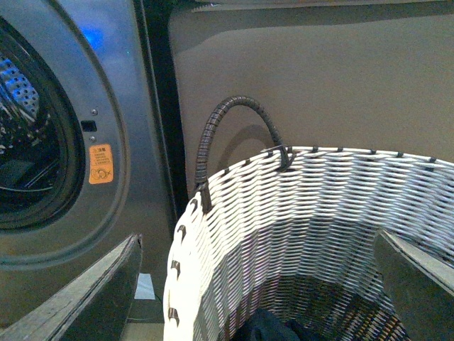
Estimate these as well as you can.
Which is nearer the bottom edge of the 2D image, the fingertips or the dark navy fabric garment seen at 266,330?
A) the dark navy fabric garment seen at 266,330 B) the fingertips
A)
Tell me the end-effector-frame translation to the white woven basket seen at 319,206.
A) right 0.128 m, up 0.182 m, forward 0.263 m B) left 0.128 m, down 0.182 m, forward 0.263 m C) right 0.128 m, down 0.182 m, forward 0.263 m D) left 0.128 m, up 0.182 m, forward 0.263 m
C)
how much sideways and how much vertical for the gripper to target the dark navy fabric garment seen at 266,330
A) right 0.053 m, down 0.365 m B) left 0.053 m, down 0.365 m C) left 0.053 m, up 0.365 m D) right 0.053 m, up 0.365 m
A)
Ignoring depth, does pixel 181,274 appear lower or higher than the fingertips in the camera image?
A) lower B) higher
A)
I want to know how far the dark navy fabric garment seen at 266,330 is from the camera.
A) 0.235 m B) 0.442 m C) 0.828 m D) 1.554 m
B)
